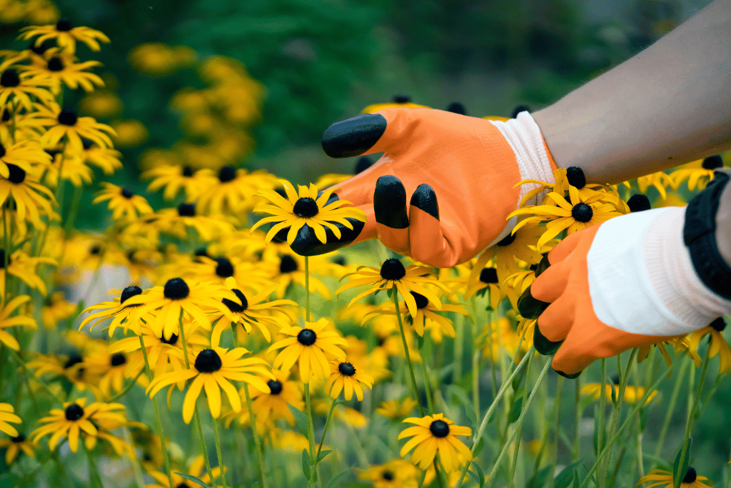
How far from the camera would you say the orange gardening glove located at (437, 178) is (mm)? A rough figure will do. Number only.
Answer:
626
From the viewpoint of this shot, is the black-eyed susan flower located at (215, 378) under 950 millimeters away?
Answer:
yes
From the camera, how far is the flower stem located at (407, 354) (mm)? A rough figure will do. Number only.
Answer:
526
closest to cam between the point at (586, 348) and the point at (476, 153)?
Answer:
point at (586, 348)
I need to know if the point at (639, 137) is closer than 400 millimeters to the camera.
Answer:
no
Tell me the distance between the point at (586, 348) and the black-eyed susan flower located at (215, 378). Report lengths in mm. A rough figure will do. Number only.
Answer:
225
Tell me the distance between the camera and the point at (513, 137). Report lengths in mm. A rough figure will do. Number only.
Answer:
653
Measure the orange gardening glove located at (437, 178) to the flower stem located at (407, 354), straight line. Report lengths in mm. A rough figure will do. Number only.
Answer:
162
